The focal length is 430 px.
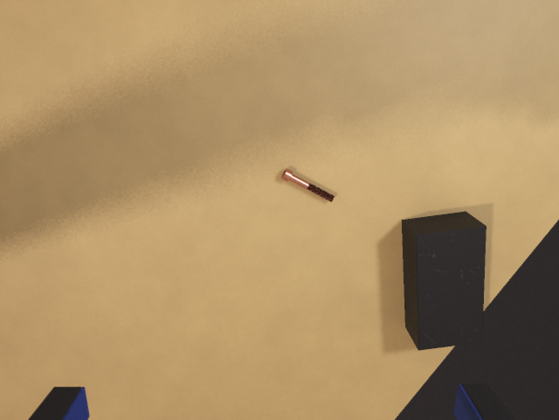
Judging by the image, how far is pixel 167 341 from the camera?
378mm

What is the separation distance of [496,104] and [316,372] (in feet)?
0.898

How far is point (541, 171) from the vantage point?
1.119ft

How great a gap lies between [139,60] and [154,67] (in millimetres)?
11

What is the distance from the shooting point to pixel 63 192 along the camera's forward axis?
330mm

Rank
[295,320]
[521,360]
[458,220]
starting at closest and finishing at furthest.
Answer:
[458,220] < [295,320] < [521,360]

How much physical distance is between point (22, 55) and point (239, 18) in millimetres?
155

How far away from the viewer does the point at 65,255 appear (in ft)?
1.139

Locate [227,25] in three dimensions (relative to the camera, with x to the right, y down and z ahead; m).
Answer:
(-0.036, -0.128, 0.297)

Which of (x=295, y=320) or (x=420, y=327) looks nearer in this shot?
(x=420, y=327)

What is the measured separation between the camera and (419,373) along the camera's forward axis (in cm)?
40.1

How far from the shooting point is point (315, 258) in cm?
35.8

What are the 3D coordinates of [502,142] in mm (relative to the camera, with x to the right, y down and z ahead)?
(174, -53, 332)

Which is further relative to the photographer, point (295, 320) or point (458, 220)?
point (295, 320)

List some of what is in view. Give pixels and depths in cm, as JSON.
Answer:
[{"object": "box", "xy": [444, 279], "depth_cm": 32.9}, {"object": "bolt", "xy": [306, 185], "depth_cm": 32.9}]

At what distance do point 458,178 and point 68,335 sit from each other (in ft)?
1.166

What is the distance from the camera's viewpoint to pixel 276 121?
32.0cm

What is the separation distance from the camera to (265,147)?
326 millimetres
